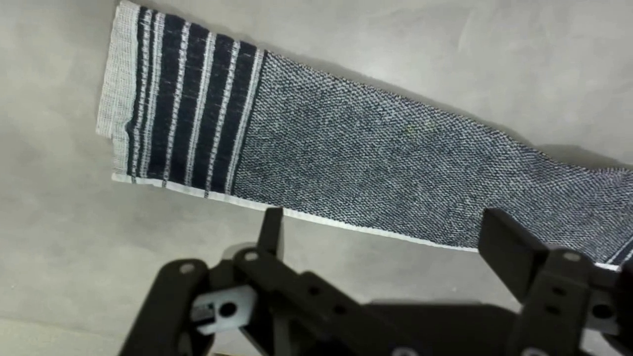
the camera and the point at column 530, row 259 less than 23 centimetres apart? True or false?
true
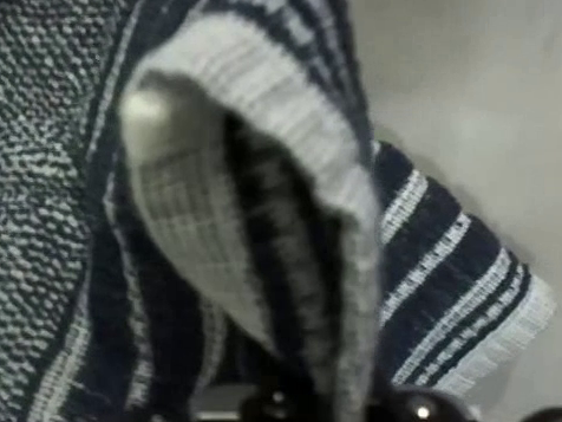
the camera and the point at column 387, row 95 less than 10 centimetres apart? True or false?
false
